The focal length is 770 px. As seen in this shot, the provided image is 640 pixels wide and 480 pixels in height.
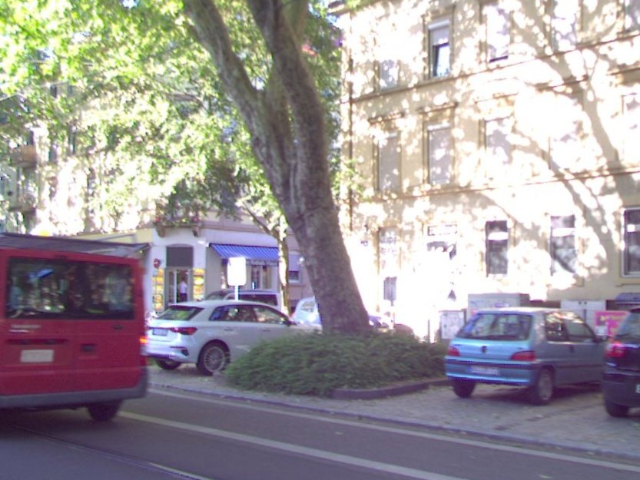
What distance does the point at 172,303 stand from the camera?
29.3 feet

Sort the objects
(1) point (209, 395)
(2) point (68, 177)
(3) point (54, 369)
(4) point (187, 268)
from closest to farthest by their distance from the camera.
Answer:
(3) point (54, 369)
(1) point (209, 395)
(4) point (187, 268)
(2) point (68, 177)

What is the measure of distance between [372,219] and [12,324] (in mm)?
21253

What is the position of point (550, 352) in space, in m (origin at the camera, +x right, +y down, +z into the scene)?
(3.31, 1.57, 10.66)

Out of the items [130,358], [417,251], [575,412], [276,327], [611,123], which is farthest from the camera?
[417,251]

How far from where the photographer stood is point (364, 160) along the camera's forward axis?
28.7m

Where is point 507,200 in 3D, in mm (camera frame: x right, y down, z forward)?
(5981, -1239, 24027)

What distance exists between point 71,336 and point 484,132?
1917 centimetres

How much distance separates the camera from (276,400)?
38.7 feet

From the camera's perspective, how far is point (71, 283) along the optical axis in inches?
335

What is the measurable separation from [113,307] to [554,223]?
17.1 m

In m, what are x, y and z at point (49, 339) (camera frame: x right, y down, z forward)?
(-2.66, 0.97, 7.84)

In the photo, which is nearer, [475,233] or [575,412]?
[575,412]

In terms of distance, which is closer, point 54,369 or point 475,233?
point 54,369

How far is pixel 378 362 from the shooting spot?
12140 millimetres

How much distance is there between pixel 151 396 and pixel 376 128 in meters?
21.1

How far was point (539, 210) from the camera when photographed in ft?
75.4

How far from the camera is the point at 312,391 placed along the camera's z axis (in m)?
11.8

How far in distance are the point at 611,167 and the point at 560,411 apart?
13.3m

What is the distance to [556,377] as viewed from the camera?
1079 centimetres

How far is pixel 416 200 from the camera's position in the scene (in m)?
26.8

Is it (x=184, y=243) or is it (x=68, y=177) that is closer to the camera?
(x=184, y=243)

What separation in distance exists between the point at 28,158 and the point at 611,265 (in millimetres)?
39252
